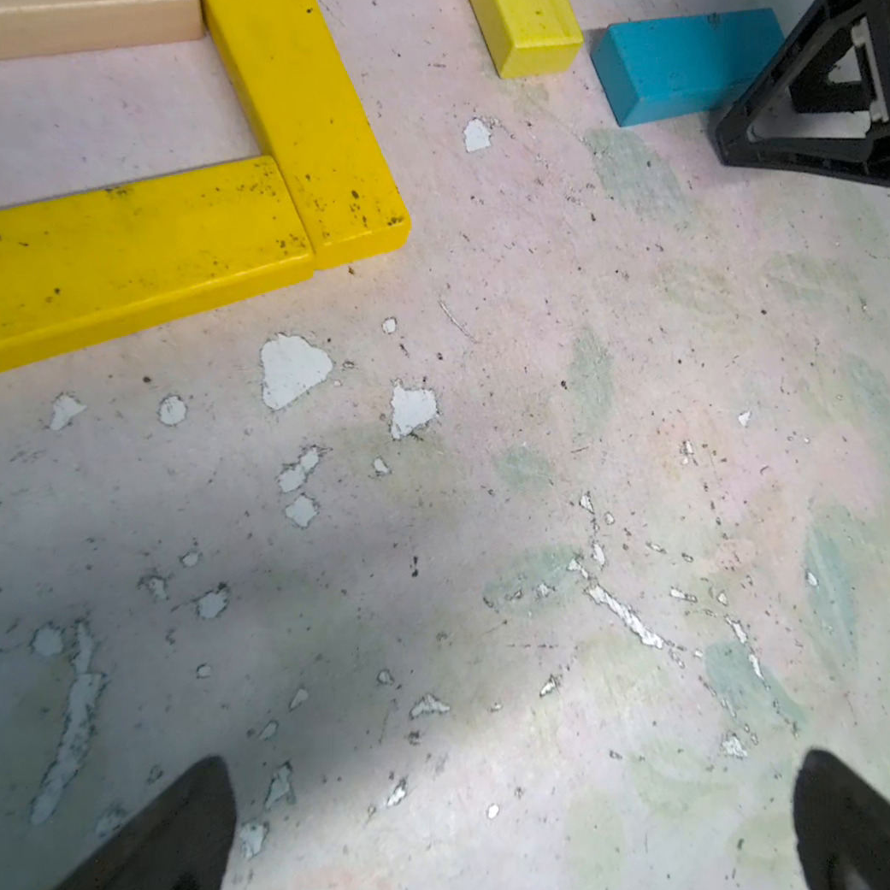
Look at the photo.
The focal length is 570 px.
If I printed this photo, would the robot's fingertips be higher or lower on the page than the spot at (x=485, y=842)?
The robot's fingertips are higher in the photo.
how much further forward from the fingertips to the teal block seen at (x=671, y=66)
18.4 cm more.
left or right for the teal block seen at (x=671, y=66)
Right, no doubt.
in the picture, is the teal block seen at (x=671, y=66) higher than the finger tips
Yes.
